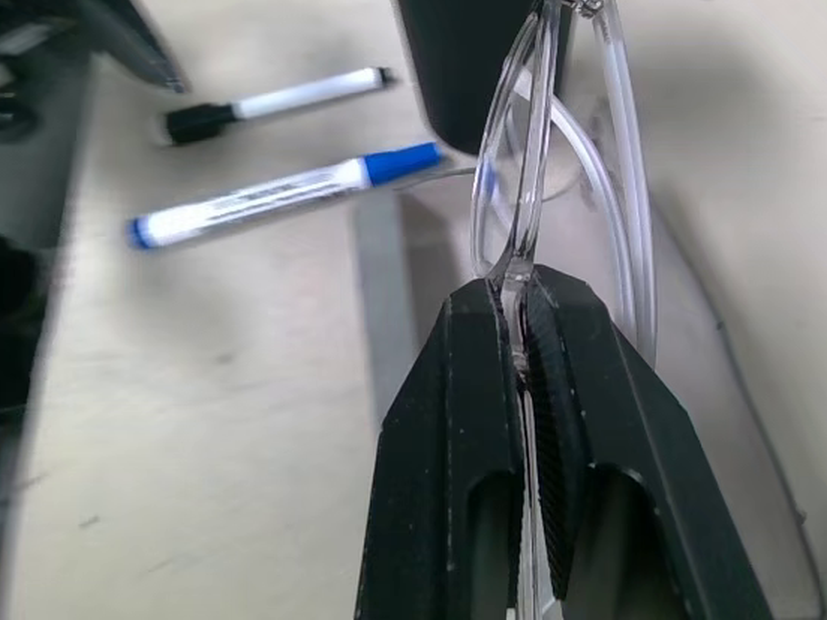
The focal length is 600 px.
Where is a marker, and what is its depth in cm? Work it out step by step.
Position in the image: (168, 226)
Endpoints: (128, 238), (438, 149)
Apparent size = sqrt((438 - 128)**2 + (238 - 149)**2) = 323 px
True size ~ 13.5 cm
Distance = focal length * true size / apparent size = 600 * 13.5 / 323 = 25.1 cm
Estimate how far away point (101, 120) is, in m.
0.293
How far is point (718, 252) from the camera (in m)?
0.220
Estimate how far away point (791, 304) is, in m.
0.206
